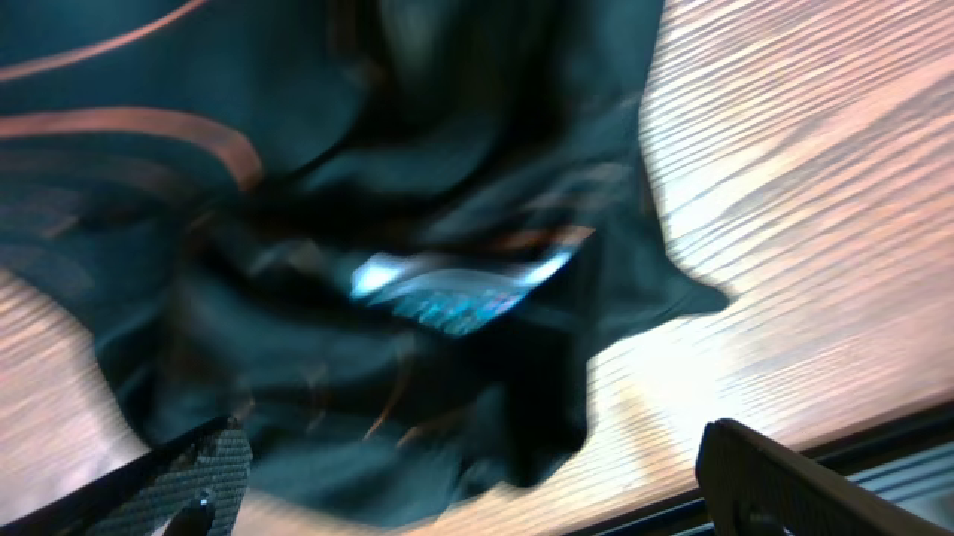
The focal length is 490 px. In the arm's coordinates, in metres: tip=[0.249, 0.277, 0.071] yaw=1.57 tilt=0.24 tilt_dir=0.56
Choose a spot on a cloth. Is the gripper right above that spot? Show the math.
Cloth: pixel (403, 127)
Where the gripper would land: (443, 238)
Offset right in the image ≈ -0.009 m
Offset up in the image ≈ 0.036 m
Image right, in the arm's axes = (cos(yaw), sin(yaw)) = (cos(1.57), sin(1.57)) = (0.001, 1.000)
Image up, in the arm's axes = (-sin(yaw), cos(yaw)) = (-1.000, 0.001)
Move = offset right × image right + offset up × image up = -0.009 × (0.001, 1.000) + 0.036 × (-1.000, 0.001) = (-0.036, -0.009) m
Target = tip + move = (0.249, 0.277) + (-0.036, -0.009) = (0.213, 0.268) m
Length of the move = √((-0.036)² + (-0.009)²) = 0.037 m
Lined up (within 0.02 m)? 0.037 ≥ 0.02, so no
